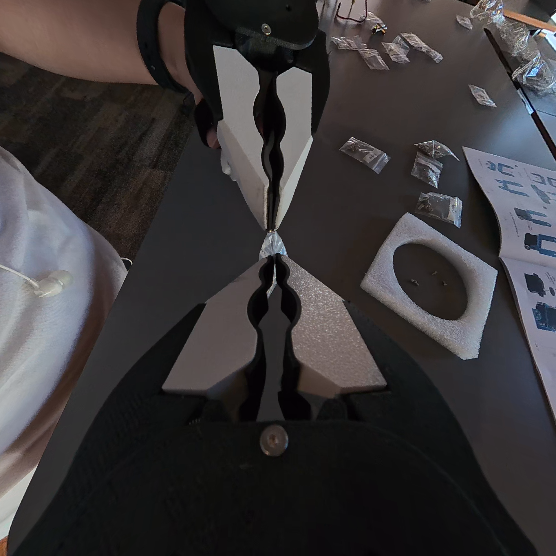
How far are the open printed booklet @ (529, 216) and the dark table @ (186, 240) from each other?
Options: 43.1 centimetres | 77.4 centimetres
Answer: 43.1 centimetres
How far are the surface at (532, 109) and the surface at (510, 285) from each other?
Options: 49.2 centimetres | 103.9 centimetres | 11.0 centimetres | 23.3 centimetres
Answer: 49.2 centimetres
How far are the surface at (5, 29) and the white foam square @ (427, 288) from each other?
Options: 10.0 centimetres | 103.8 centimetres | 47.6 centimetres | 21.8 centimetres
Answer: 47.6 centimetres
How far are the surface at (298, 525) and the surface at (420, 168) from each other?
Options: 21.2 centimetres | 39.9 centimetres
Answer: 39.9 centimetres
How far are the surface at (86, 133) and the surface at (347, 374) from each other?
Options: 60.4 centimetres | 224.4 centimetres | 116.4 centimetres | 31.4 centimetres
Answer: 224.4 centimetres
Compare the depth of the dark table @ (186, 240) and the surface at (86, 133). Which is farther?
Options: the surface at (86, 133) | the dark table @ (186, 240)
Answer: the surface at (86, 133)
